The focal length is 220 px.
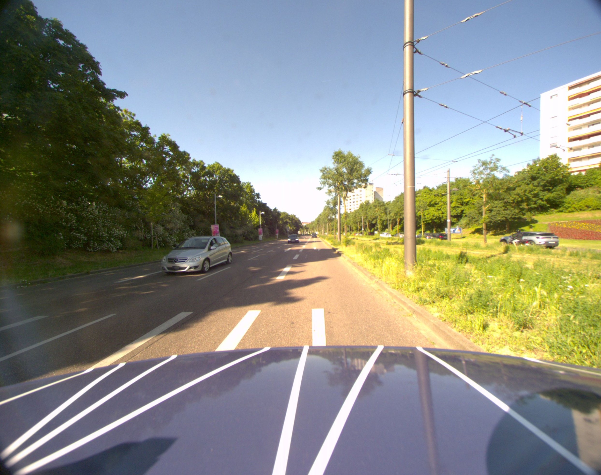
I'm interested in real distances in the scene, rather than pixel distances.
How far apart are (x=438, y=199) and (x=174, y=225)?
48.9 meters

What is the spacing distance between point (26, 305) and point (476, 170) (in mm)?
27336

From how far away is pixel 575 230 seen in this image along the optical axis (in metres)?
27.8

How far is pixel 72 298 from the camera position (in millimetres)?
6768

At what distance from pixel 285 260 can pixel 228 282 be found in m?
6.14

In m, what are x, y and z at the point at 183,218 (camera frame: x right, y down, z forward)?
(-13.38, -2.14, 25.60)

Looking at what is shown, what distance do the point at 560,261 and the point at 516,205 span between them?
30.1 meters

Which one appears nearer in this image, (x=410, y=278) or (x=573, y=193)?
(x=410, y=278)

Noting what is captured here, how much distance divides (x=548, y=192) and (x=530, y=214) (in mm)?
4043

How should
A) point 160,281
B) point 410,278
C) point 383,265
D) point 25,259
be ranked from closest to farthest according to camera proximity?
point 410,278 → point 383,265 → point 160,281 → point 25,259

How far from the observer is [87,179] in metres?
10.9

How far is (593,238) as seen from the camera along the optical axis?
24.5m

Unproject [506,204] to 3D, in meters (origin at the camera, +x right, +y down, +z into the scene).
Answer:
(30.89, -4.99, 32.04)

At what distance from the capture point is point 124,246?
16.7 metres

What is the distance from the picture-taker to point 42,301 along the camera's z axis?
6.55 meters

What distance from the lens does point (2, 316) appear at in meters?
5.36

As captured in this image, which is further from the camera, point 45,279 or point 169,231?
point 169,231

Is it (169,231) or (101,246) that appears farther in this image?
(169,231)

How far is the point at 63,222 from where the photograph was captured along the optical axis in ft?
43.8

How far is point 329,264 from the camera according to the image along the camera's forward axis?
11.6 metres

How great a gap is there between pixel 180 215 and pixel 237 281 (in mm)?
20471

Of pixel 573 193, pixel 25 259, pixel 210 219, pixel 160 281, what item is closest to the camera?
pixel 160 281

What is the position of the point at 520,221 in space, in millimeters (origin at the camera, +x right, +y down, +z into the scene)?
(37368, -2773, 36189)
